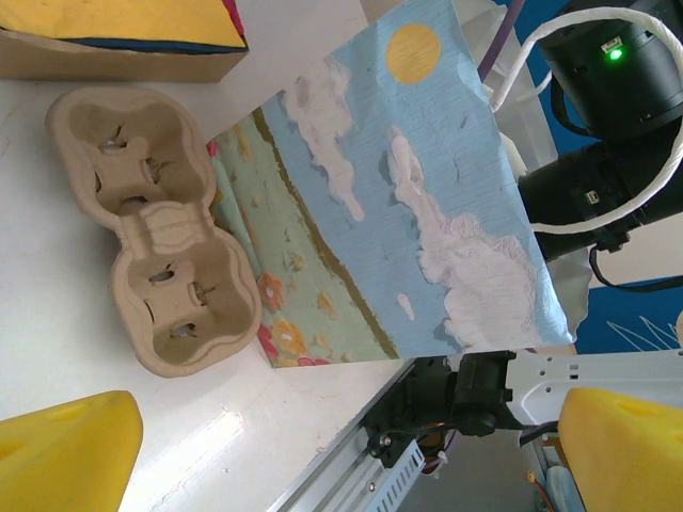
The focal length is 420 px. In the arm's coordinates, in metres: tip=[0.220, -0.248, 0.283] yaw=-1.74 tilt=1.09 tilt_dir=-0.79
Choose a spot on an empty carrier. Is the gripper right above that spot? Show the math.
Empty carrier: at (149, 228)
Where the gripper would land: (38, 414)
Offset right in the image ≈ 0.030 m
Offset up in the image ≈ 0.122 m
Image right, in the arm's axes = (cos(yaw), sin(yaw)) = (cos(-1.74), sin(-1.74)) = (-0.168, -0.986)
Image up, in the arm's axes = (-sin(yaw), cos(yaw)) = (0.986, -0.168)
Move = offset right × image right + offset up × image up = 0.030 × (-0.168, -0.986) + 0.122 × (0.986, -0.168) = (0.115, -0.050) m
New position = tip + move = (0.220, -0.248) + (0.115, -0.050) = (0.335, -0.298) m
Length of the move = √(0.115² + (-0.050)²) = 0.125 m
Lined up (within 0.02 m)? 0.125 ≥ 0.02, so no
